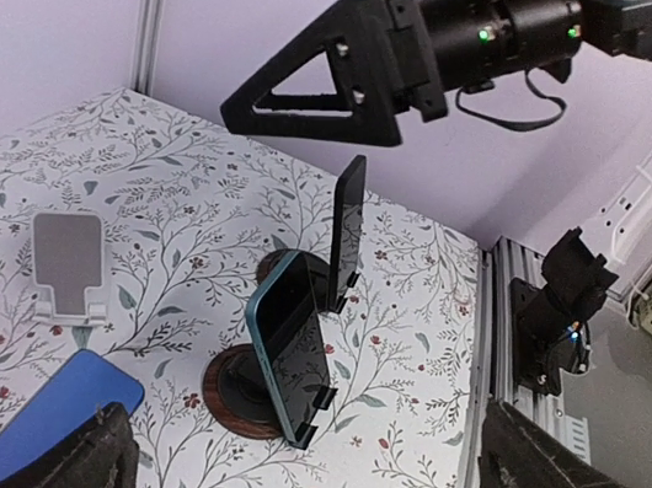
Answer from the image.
- Where along the depth axis is the teal-edged dark phone at pixel x=292, y=349, counting from the camera? Roughly is fine.
- 28 centimetres
- Tell me how far into the scene the round wooden-based stand at pixel x=239, y=389 sits, measured from the camera. Roughly is fine.
- 33 centimetres
- What is the Euclidean distance between the round wooden-based stand at pixel x=239, y=389 and the teal-edged dark phone at pixel x=292, y=349? Roughly is fine.
- 8 centimetres
- Camera-to-spot at x=418, y=393 range? Roughly is fine.
- 39 centimetres
- Which has the larger depth value, the spot at x=342, y=400 or the spot at x=156, y=229?
- the spot at x=156, y=229
- distance camera the spot at x=588, y=172
Roughly is fine.
- 58 centimetres
- does the spot at x=439, y=280 sit closer to the lens than the spot at x=588, y=427 does
- no
